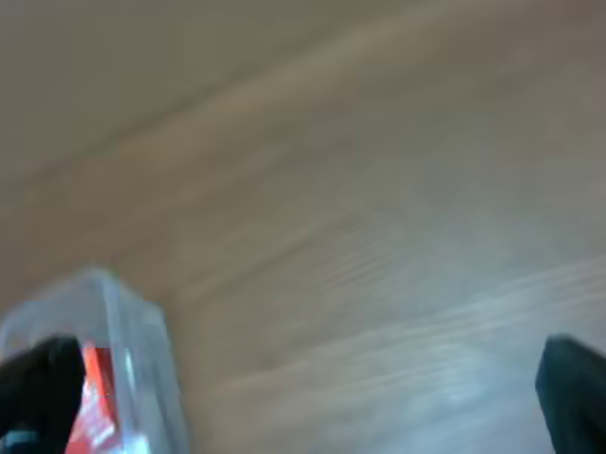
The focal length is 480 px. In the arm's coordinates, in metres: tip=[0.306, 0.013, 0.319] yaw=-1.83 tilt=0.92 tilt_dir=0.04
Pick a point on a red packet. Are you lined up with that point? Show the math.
Red packet: pixel (99, 388)
Where the gripper would land if lowered straight down: (455, 400)
Gap right in the image ≈ -0.288 m
Gap up in the image ≈ 0.008 m
Image right, in the arm's axes = (cos(yaw), sin(yaw)) = (cos(-1.83), sin(-1.83)) = (-0.256, -0.967)
Image up, in the arm's axes = (-sin(yaw), cos(yaw)) = (0.967, -0.256)
Move = gap right × image right + gap up × image up = -0.288 × (-0.256, -0.967) + 0.008 × (0.967, -0.256) = (0.081, 0.276) m
Goal = tip + move = (0.306, 0.013) + (0.081, 0.276) = (0.387, 0.289) m
Distance to move = √(0.081² + 0.276²) = 0.288 m
Lined up (within 0.02 m)? 0.288 ≥ 0.02, so no
